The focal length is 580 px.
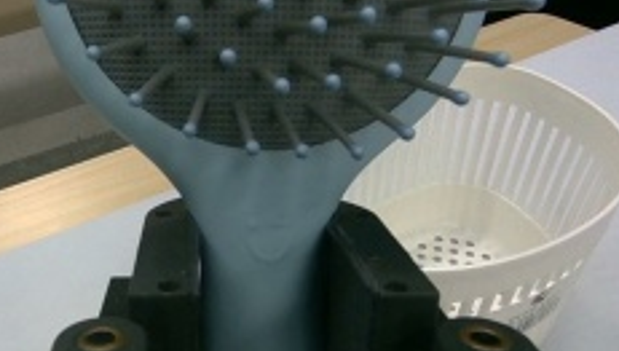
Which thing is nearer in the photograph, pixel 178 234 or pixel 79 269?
pixel 178 234

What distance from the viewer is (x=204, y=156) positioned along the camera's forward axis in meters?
0.084

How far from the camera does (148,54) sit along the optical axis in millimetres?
79

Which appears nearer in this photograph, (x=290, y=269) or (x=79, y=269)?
(x=290, y=269)

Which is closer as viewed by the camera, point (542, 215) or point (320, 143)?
point (320, 143)

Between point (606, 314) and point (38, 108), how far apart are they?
188.8cm

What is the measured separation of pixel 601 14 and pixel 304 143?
1.052 meters

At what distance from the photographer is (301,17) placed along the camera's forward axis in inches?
3.17

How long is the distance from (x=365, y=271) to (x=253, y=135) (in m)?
0.025

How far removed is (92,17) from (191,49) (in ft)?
0.047

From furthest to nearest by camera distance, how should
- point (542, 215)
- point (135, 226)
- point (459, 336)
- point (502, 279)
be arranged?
point (135, 226) > point (542, 215) > point (502, 279) > point (459, 336)

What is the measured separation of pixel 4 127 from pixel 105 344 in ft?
6.430

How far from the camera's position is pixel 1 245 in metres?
0.374

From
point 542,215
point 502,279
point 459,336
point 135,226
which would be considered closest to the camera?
point 459,336

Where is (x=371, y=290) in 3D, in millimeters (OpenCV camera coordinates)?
(8, 15, 77)

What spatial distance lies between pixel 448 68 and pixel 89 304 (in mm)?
280

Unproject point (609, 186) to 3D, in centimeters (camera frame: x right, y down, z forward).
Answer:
(12.0, 0.5, 26.1)

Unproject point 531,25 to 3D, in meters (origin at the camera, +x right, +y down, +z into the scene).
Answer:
(0.218, -0.150, 0.638)

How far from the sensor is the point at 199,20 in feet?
0.257

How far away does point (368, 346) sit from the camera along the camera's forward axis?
7.9 centimetres

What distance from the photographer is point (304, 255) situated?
0.301 ft

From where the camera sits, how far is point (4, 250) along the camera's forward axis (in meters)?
0.369

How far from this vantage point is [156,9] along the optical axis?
0.077m
